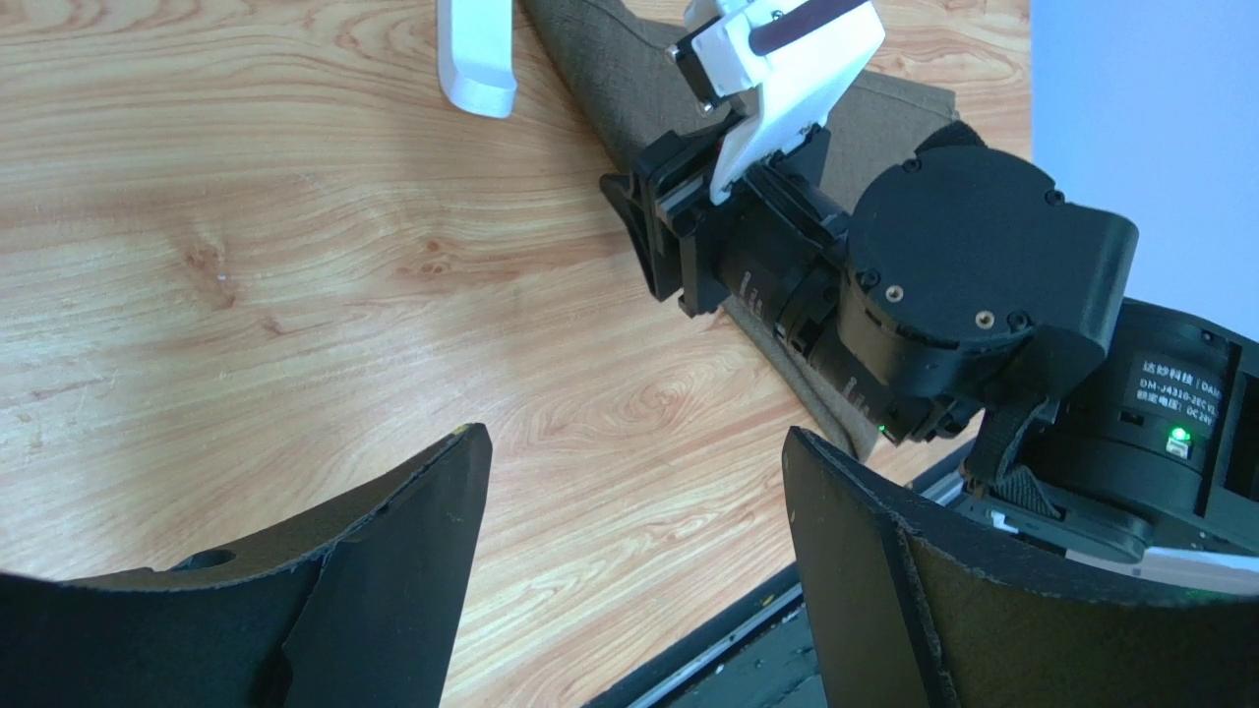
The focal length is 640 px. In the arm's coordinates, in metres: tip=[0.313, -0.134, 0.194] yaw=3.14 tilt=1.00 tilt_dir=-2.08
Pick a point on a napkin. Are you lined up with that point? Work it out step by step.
Napkin: pixel (606, 58)
Spot straight below the gripper: (396, 382)
Error right in the picture ≈ 0.111 m
Error up in the picture ≈ 0.174 m
Picture right, in the arm's axes = (cos(yaw), sin(yaw)) = (cos(3.14), sin(3.14)) = (-1.000, 0.002)
Picture up, in the arm's axes = (-sin(yaw), cos(yaw)) = (-0.002, -1.000)
Move = error right × picture right + error up × picture up = 0.111 × (-1.000, 0.002) + 0.174 × (-0.002, -1.000) = (-0.111, -0.174) m
New position = tip + move = (0.313, -0.134) + (-0.111, -0.174) = (0.202, -0.308) m
Distance to move = √((-0.111)² + (-0.174)²) = 0.206 m
Lined up (within 0.02 m)? 0.206 ≥ 0.02, so no
